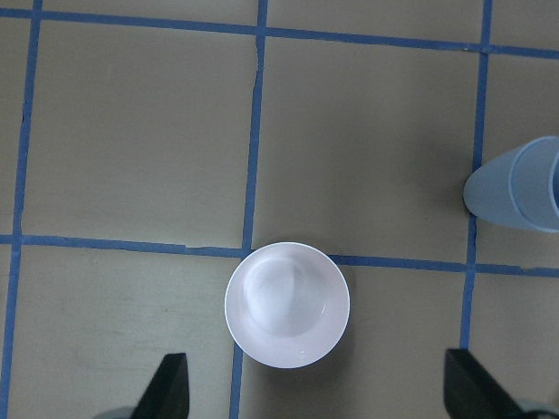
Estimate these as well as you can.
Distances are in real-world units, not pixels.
Straight-line distance, point (x=360, y=273) to point (x=358, y=73): two hundred fifteen millimetres.
Point (x=44, y=7) is at a depth of four hundred forty-six millimetres.
The distance separating point (x=426, y=266) and point (x=244, y=385) is roughly two hundred thirty-one millimetres.
